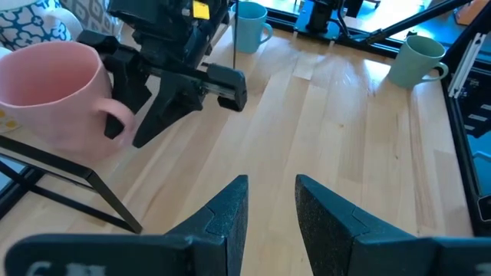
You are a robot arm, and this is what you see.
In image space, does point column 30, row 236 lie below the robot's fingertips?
Yes.
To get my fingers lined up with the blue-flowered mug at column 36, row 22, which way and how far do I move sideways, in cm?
24.1 cm left.
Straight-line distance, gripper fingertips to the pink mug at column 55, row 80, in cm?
Approximately 25.1 cm.
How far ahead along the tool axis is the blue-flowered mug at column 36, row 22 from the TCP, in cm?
Approximately 19.8 cm.
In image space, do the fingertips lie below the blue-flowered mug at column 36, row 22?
Yes.
